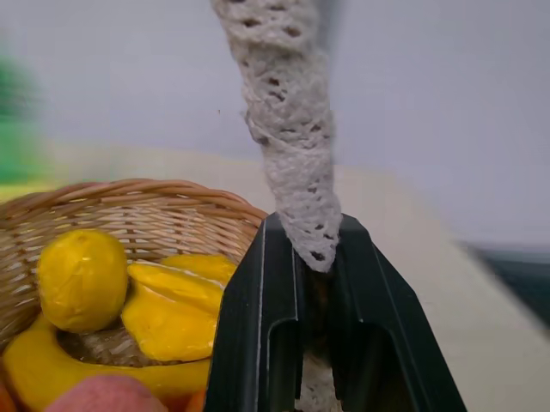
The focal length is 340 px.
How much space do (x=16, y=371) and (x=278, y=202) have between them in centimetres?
19.6

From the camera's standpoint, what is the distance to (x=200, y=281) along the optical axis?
19.4 cm

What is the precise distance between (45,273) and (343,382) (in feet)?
0.589

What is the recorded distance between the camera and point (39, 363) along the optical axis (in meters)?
0.176

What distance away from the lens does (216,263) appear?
0.703 ft

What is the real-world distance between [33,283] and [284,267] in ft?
0.701

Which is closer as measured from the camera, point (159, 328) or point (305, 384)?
point (305, 384)

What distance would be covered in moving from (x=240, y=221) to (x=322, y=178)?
167 mm

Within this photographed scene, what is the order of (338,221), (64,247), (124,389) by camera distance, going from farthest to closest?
(64,247) > (124,389) > (338,221)

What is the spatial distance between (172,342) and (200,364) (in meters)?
0.019

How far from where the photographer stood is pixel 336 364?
0.065 metres

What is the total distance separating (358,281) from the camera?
0.061 metres

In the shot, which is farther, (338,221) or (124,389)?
(124,389)

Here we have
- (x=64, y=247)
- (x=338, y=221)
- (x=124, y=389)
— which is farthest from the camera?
(x=64, y=247)

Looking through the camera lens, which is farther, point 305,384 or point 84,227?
point 84,227

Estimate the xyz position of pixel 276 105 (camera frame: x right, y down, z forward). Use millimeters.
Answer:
(1, -18, 61)

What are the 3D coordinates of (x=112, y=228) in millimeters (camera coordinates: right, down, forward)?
(-107, 16, 229)

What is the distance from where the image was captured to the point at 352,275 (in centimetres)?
6.2

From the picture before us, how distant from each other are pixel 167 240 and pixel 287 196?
0.627 feet

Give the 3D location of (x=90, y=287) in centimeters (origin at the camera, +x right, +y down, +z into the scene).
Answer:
(-9.9, 4.6, 18.6)

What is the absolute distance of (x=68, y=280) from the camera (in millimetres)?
181

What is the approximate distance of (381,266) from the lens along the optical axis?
2.54 inches

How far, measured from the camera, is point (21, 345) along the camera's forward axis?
18.7 cm
